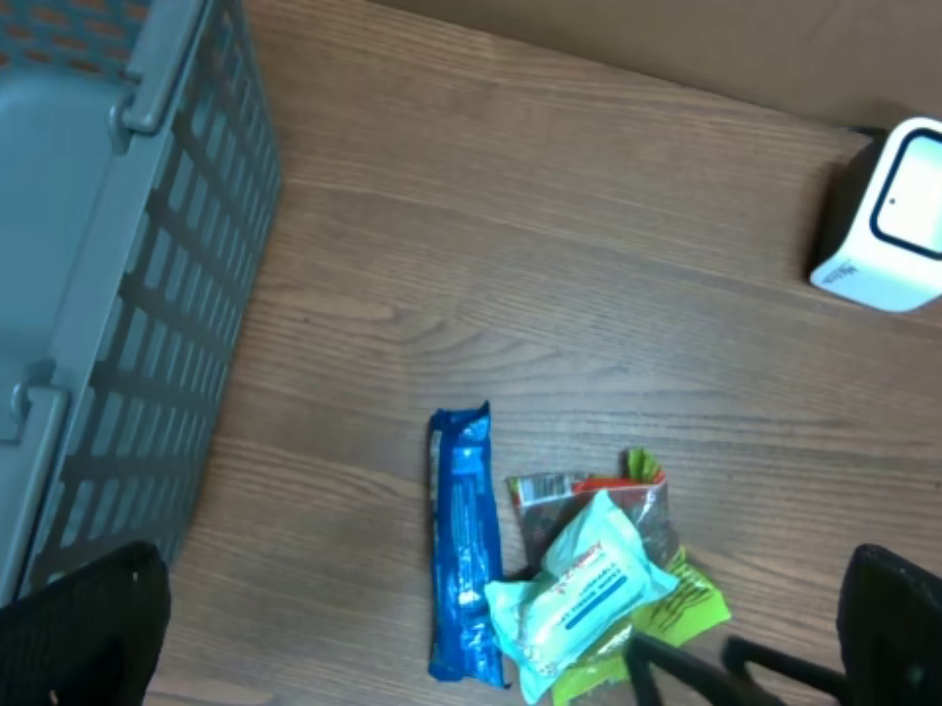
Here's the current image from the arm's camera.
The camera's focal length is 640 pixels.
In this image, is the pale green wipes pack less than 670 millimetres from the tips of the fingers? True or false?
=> True.
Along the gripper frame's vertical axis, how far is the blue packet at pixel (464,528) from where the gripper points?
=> Down: 223 millimetres.
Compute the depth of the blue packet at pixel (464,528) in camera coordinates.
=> Roughly 430 millimetres.
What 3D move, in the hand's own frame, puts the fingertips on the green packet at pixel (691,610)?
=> Right: 142 millimetres; down: 296 millimetres; forward: 260 millimetres.
